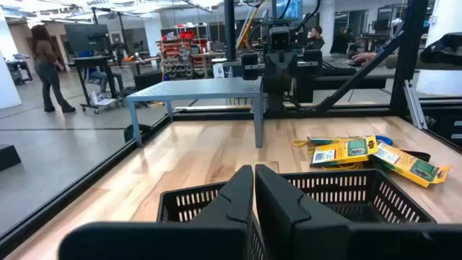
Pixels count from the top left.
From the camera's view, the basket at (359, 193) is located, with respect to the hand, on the right.
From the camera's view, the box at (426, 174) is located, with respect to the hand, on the right.
